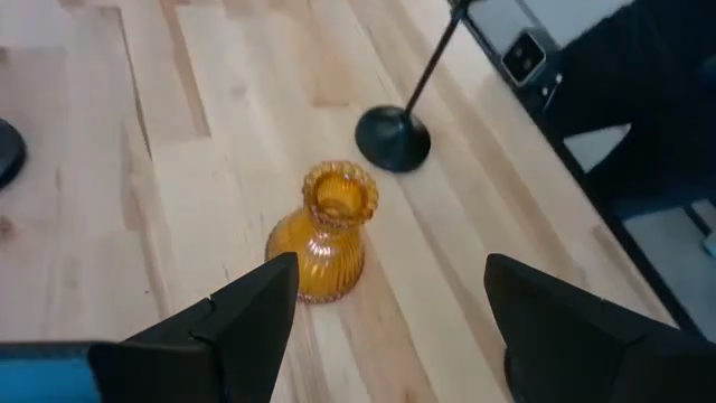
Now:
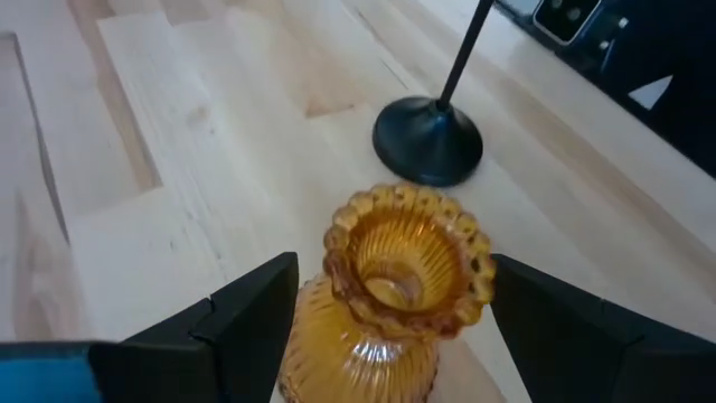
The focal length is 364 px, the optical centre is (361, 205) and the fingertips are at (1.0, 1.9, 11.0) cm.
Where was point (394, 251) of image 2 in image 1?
[340, 196]
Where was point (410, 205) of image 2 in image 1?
[347, 172]
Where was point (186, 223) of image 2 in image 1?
[223, 163]
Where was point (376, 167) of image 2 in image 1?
[354, 150]
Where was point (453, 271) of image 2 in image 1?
[362, 204]
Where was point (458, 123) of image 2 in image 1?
[413, 132]
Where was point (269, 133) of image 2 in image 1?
[285, 113]
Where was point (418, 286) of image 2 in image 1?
[347, 210]
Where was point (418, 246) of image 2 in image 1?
[351, 196]
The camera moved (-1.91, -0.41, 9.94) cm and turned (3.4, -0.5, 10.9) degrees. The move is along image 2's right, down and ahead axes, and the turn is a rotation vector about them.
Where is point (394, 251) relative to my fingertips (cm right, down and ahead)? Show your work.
Match in image 1: (340, 196)
Lens distortion: small
Without the rotation = (340, 196) rotated by (-3.4, 0.5, -10.9) degrees = (344, 221)
Parallax in x = 344 - 394 = -50 px
Pixels from centre = 344 - 361 = -17 px
Depth = (focal length * move right - pixels from centre * move ahead) / parallax = (364 * (-1.91) - (-17) * 9.94) / (-50) = (-695.24 - (-168.98)) / (-50) = -526.26 / (-50) = 10.5 cm
Right of the camera = (x - centre x) * depth / focal length = (394 - 361) * 10.5 / 364 = 1.0 cm
Down from the camera = (y - centre y) * depth / focal length = (251 - 205) * 10.5 / 364 = 1.3 cm
From the fingertips = (right, down, depth) - fingertips = (1.0, 1.3, 10.5) - (1.0, 1.9, 11.0) = (0.0, -0.6, -0.5) cm
Between the fingers? yes
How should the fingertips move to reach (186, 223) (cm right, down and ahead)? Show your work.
Match in image 1: (223, 163)
Lens distortion: small
Without the rotation = (223, 163) rotated by (-3.4, 0.5, -10.9) degrees = (224, 211)
Parallax in x = 224 - 186 = 38 px
Pixels from centre = 224 - 361 = -137 px
Depth = (focal length * move right - pixels from centre * move ahead) / parallax = (364 * (-1.91) - (-137) * 9.94) / 38 = (-695.24 - (-1361.78)) / 38 = 666.54 / 38 = 17.5 cm
Right of the camera = (x - centre x) * depth / focal length = (186 - 361) * 17.5 / 364 = -8.4 cm
Down from the camera = (y - centre y) * depth / focal length = (223 - 205) * 17.5 / 364 = 0.9 cm
From the fingertips = (right, down, depth) - fingertips = (-8.4, 0.9, 17.5) - (1.0, 1.9, 11.0) = (-9.4, -1.0, 6.5) cm
Between the fingers? no
